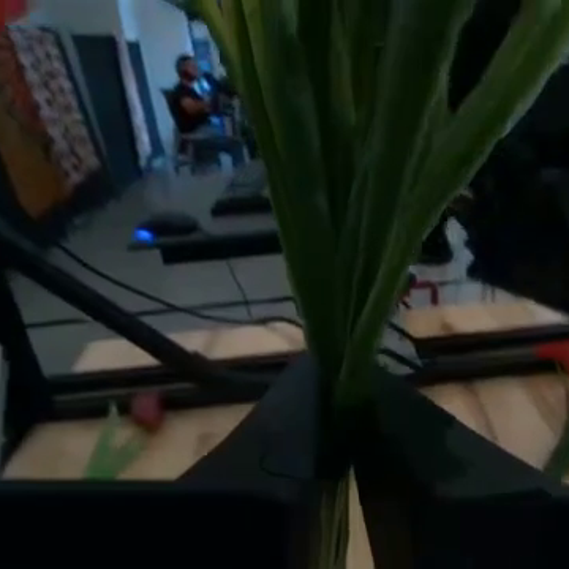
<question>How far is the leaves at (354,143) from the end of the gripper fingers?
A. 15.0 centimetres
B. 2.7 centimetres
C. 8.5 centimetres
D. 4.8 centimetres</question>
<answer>D.</answer>
